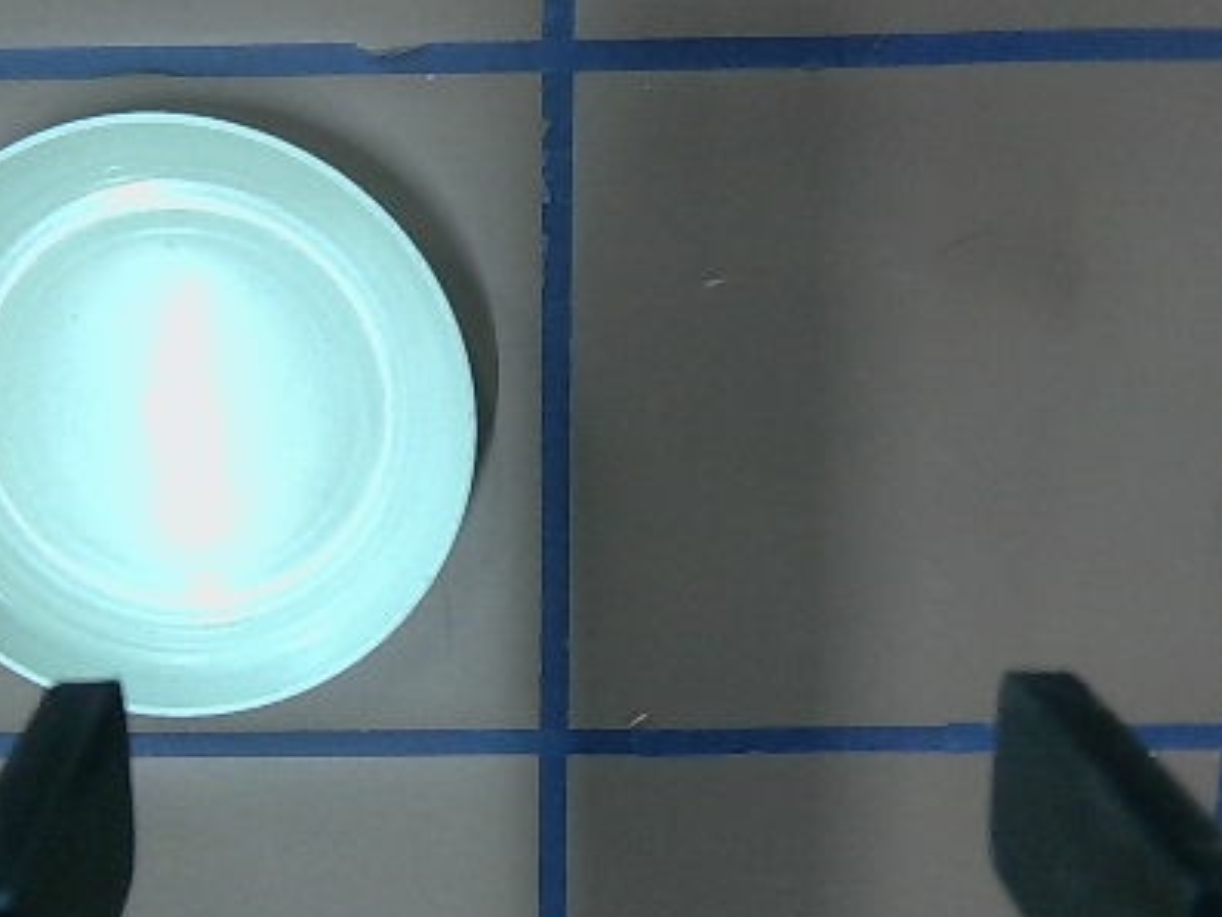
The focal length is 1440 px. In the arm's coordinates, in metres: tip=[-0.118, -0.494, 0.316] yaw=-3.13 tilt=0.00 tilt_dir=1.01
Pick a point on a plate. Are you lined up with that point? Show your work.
Plate: at (167, 410)
Spot straight below the gripper: (513, 277)
Gap right in the image ≈ -0.114 m
Gap up in the image ≈ -0.043 m
Image right, in the arm's axes = (cos(yaw), sin(yaw)) = (cos(-3.13), sin(-3.13)) = (-1.000, -0.012)
Image up, in the arm's axes = (-sin(yaw), cos(yaw)) = (0.012, -1.000)
Move = gap right * image right + gap up * image up = -0.114 * (-1.000, -0.012) + (-0.043) * (0.012, -1.000) = (0.113, 0.044) m
Target = tip + move = (-0.118, -0.494) + (0.113, 0.044) = (-0.005, -0.450) m
Distance to move = sqrt(0.113^2 + 0.044^2) = 0.121 m
Lined up (within 0.02 m)? 0.121 >= 0.02, so no
